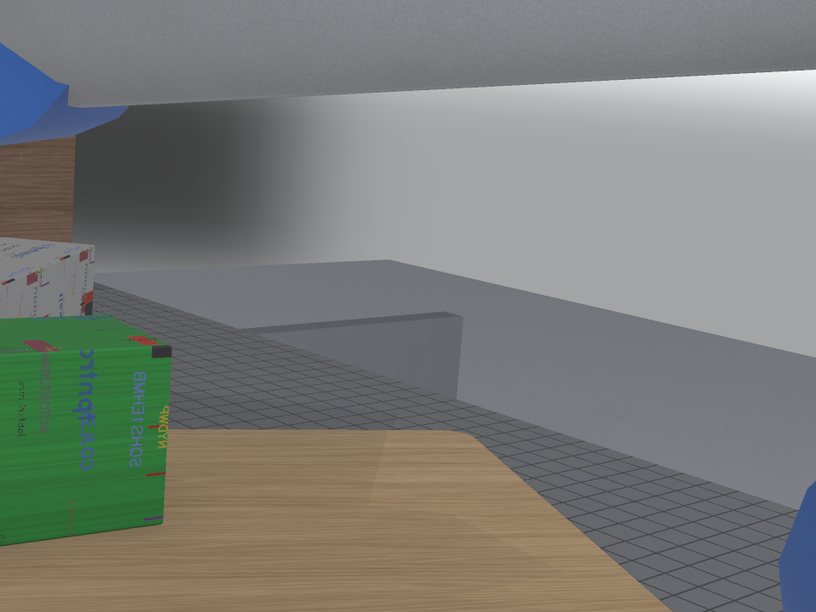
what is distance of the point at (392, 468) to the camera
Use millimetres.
675
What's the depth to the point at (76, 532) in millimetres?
545
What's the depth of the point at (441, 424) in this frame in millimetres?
773
